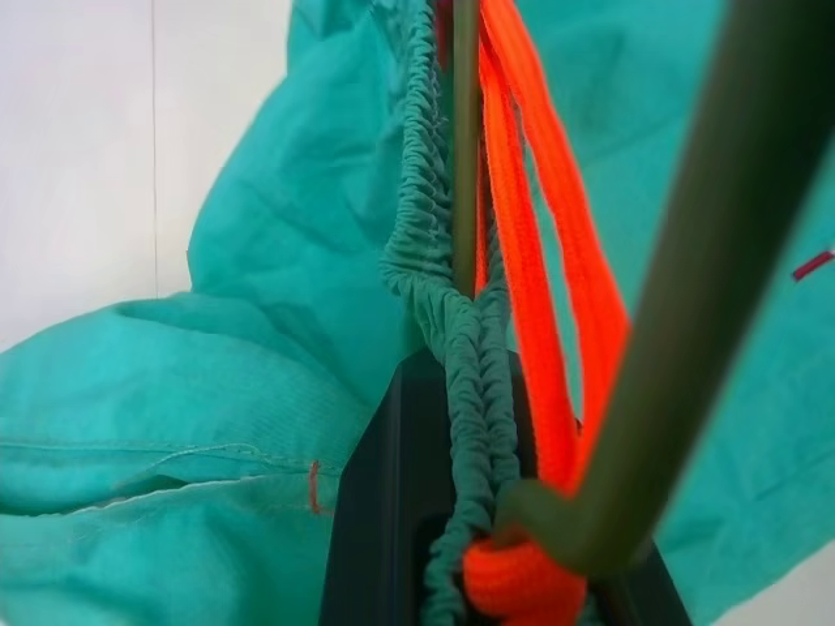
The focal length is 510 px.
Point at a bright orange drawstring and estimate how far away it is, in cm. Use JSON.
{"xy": [514, 586], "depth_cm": 5.7}
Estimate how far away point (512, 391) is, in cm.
6.5
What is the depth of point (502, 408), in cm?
6.4
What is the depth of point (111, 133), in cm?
26.3
